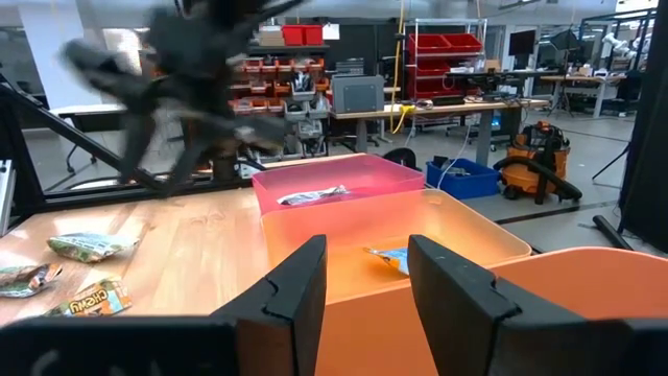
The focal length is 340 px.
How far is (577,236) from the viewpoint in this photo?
2.08m

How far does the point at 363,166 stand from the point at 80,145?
54.0 centimetres

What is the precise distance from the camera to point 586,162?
3464mm

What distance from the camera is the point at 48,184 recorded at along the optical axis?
120.82 inches

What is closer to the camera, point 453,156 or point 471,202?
point 471,202

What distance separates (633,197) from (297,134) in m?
2.14

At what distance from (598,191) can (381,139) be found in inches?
76.42

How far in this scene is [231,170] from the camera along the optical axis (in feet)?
2.44

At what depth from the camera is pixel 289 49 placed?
85.38 inches

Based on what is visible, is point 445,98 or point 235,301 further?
point 445,98

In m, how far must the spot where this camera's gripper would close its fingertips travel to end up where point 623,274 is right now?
0.21

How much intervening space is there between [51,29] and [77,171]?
169.8cm

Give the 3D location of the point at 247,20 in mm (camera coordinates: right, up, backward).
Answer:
(-78, 149, -297)

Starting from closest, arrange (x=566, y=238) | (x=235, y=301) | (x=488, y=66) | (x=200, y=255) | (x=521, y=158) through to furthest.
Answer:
(x=235, y=301) → (x=200, y=255) → (x=566, y=238) → (x=521, y=158) → (x=488, y=66)

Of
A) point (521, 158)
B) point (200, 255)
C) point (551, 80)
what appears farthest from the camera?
point (551, 80)

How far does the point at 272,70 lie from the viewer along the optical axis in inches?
86.03

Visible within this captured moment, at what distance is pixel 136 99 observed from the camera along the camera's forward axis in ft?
0.89

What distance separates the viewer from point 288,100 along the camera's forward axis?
7.410 feet

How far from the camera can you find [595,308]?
226mm

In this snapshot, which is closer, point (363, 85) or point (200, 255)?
point (200, 255)

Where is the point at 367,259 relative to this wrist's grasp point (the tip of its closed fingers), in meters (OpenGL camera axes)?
(0.031, -0.074, -0.338)

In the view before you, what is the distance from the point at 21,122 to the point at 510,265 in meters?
0.79

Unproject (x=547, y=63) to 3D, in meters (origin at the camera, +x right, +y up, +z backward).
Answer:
(2.965, 1.768, -4.711)

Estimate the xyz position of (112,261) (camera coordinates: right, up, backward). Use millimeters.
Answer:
(-310, -100, -466)

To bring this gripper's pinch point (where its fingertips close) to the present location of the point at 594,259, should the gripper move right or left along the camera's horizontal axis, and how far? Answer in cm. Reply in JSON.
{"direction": "right", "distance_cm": 15.9}

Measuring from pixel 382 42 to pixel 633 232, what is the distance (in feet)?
10.10

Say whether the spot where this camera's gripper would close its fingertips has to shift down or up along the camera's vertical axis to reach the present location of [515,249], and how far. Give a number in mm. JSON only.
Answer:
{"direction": "down", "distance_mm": 43}
